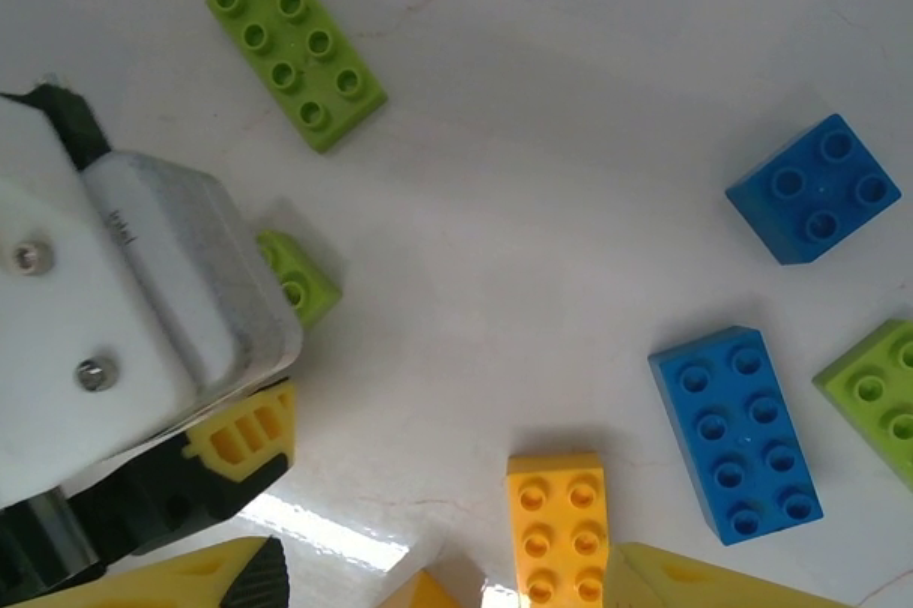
[request] If a plate must go to the right of both the blue brick at (738, 434) and the orange brick at (559, 553) in the image, which one must it go beside, the blue brick at (738, 434) or the orange brick at (559, 553)?
(1) the orange brick
(2) the blue brick
[reply] 2
[request] Suppose the orange brick at (559, 553) stays put and the blue brick at (738, 434) gets nudged toward it. Seen from the camera, does the blue brick at (738, 434) slide right or left?
(1) left
(2) right
[reply] 1
[request] Zoomed in at the top of this image and scrolling down, which of the orange brick at (559, 553) or the blue brick at (738, 434) comes into view first?
(1) the blue brick
(2) the orange brick
[reply] 1
[request] Reading the picture as a north-up map, is the blue brick at (738, 434) further north than the orange brick at (559, 553)?
(1) no
(2) yes
[reply] 2
